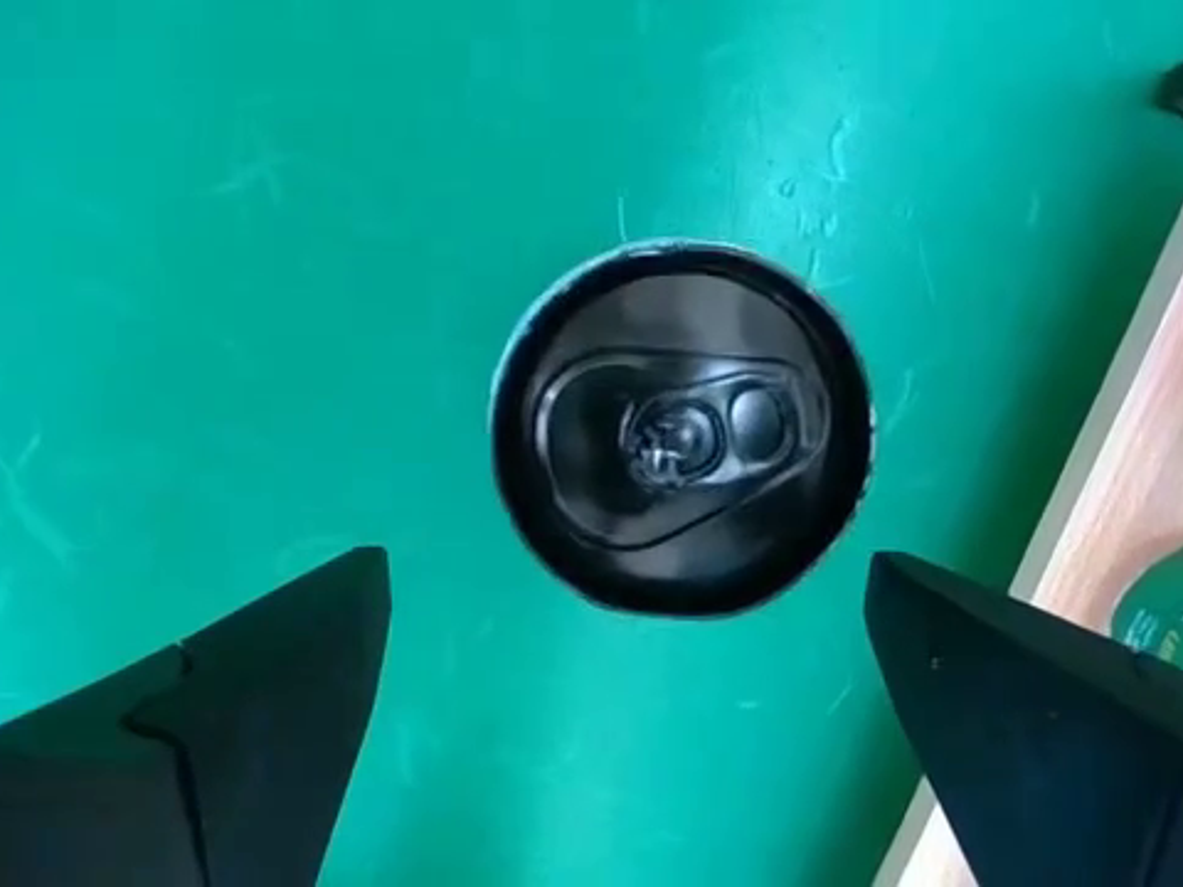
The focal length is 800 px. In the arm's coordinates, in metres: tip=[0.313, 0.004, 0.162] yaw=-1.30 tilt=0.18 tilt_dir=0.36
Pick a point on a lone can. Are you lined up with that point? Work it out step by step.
Lone can: at (681, 459)
Going straight down, the gripper lands at: (630, 557)
Gap right in the image ≈ 0.006 m
Gap up in the image ≈ 0.016 m
Image right, in the arm's axes = (cos(yaw), sin(yaw)) = (cos(-1.30), sin(-1.30)) = (0.267, -0.964)
Image up, in the arm's axes = (-sin(yaw), cos(yaw)) = (0.964, 0.267)
Move = gap right × image right + gap up × image up = 0.006 × (0.267, -0.964) + 0.016 × (0.964, 0.267) = (0.017, -0.002) m
New position = tip + move = (0.313, 0.004) + (0.017, -0.002) = (0.330, 0.002) m
Distance to move = √(0.017² + (-0.002)²) = 0.017 m
Lined up (within 0.02 m)? 0.017 < 0.02, so yes
